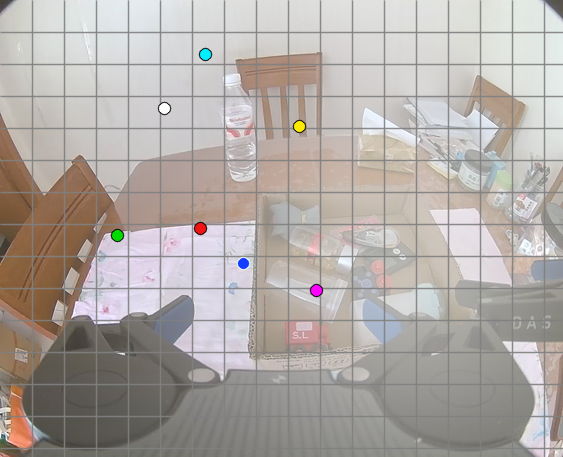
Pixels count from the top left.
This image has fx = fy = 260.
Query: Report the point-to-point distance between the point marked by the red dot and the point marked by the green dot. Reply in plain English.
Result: It comes to 0.187 metres.
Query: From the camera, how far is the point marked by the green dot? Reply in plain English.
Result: I'd say 0.455 metres.
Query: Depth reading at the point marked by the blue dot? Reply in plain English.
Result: Close to 0.395 metres.
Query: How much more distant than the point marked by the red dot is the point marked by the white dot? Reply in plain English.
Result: Roughly 0.688 metres farther from the camera.
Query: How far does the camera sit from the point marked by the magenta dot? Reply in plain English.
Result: I'd say 0.282 metres.
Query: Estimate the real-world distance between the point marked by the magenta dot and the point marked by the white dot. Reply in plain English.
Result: My estimate is 1.271 metres.
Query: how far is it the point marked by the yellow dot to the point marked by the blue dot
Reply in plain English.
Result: 0.996 metres or so.
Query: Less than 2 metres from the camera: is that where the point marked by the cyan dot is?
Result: Yes
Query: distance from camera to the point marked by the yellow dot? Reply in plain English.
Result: That's 1.192 metres.
